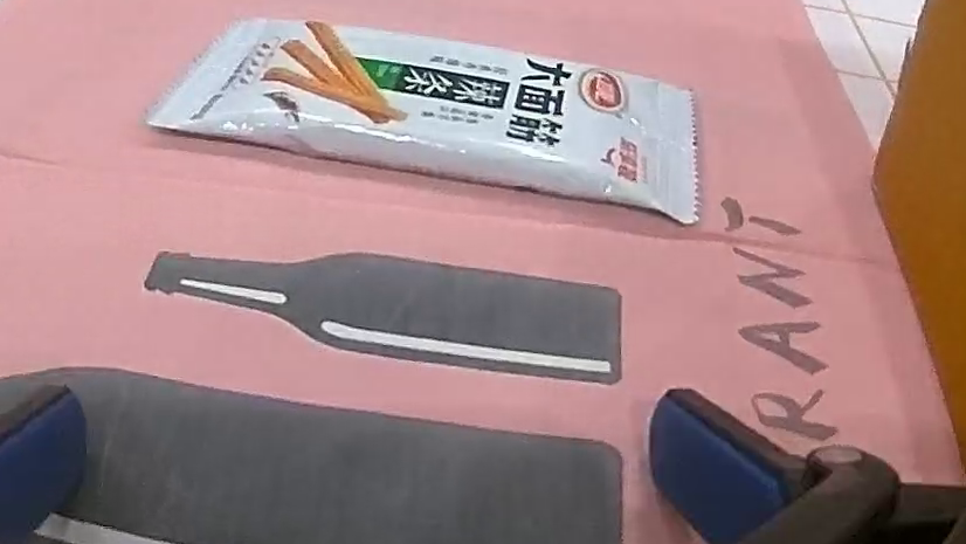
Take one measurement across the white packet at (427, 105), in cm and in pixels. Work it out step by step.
Physical span ~ 13.7 cm
Edges: (196, 64), (696, 154)
Span in pixels = sqrt((696 - 196)**2 + (154 - 64)**2) = 508 px
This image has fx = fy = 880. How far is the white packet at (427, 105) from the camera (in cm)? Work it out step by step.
Distance = focal length * physical span / span in pixels = 880 * 13.7 / 508 = 23.7 cm
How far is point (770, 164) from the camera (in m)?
0.22
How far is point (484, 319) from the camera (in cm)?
17.6
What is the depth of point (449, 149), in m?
0.21
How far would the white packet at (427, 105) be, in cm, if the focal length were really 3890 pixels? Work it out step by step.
Distance = focal length * physical span / span in pixels = 3890 * 13.7 / 508 = 104.9 cm
